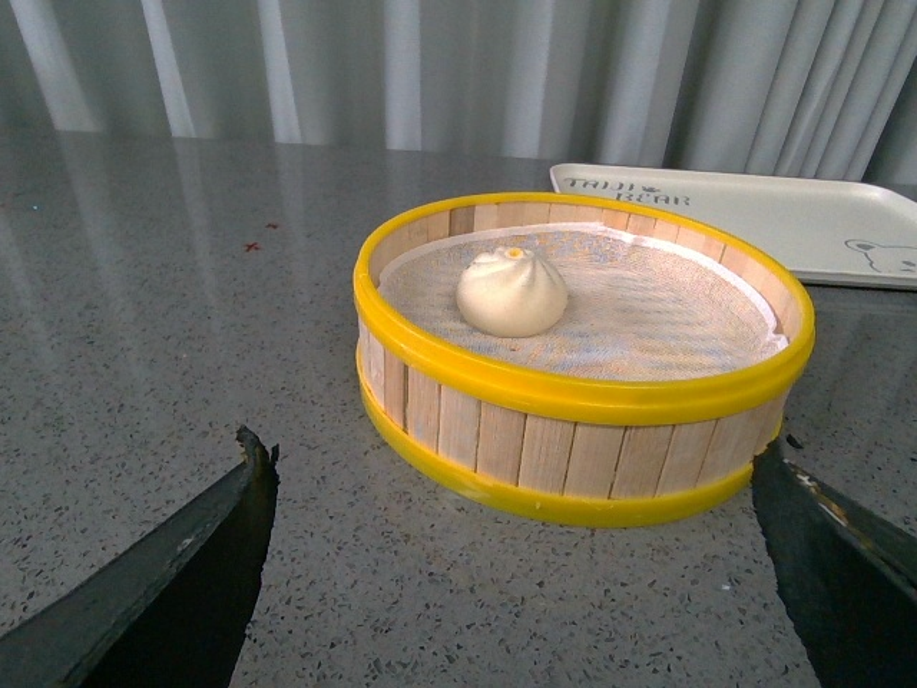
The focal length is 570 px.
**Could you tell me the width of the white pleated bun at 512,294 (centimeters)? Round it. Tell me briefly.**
In reality, the white pleated bun at 512,294 is 6 centimeters wide.

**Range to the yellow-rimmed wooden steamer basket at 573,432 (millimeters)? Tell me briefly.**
Looking through the camera, the yellow-rimmed wooden steamer basket at 573,432 is about 203 millimeters away.

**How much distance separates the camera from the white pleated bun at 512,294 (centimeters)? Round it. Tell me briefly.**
The camera sees the white pleated bun at 512,294 at a depth of 28 centimeters.

